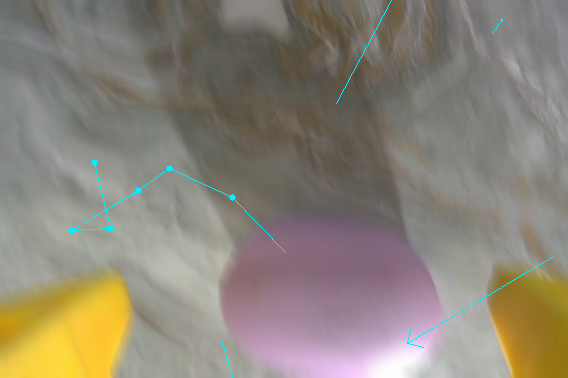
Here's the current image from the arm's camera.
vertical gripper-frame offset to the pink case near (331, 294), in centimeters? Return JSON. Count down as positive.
{"down_cm": 0.3}

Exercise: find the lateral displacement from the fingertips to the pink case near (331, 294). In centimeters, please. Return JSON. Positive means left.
{"left_cm": -0.5}

